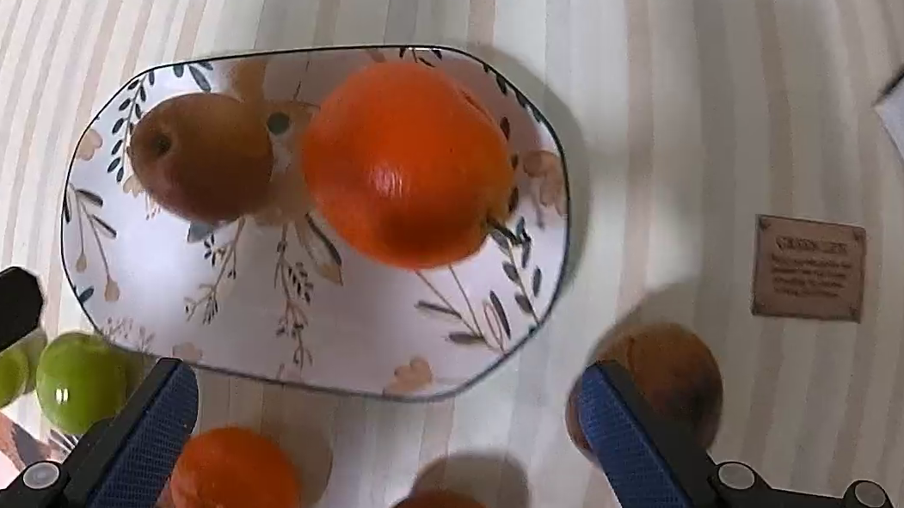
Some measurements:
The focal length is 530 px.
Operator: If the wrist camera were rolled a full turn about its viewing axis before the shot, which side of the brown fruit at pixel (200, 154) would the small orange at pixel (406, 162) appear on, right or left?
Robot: Right
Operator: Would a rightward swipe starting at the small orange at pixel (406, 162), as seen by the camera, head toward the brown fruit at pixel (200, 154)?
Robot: No
